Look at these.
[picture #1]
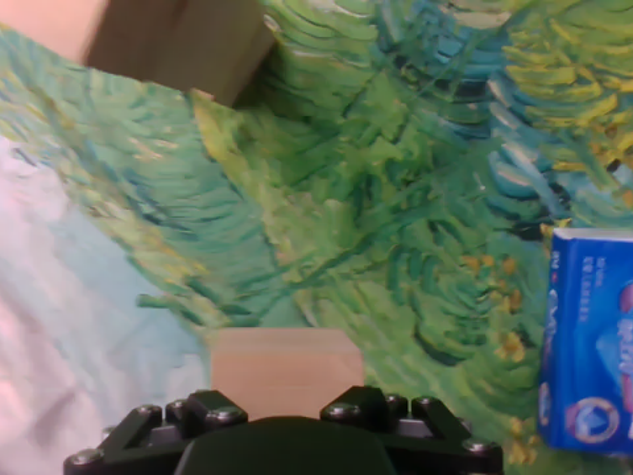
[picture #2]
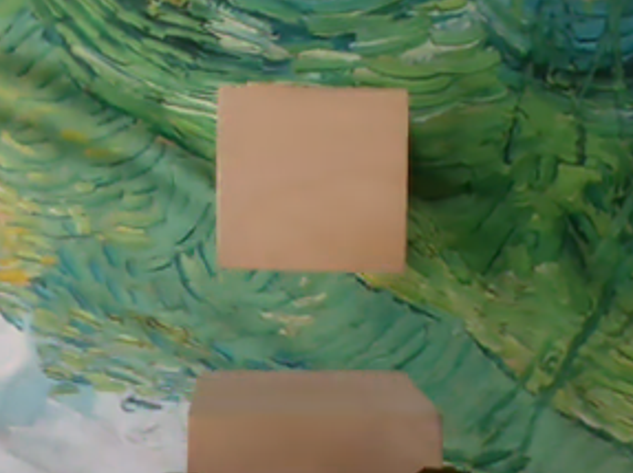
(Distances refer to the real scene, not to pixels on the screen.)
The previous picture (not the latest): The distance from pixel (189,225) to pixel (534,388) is 28 centimetres.
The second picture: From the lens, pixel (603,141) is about 54 centimetres away.
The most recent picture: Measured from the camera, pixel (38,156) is 55 centimetres away.
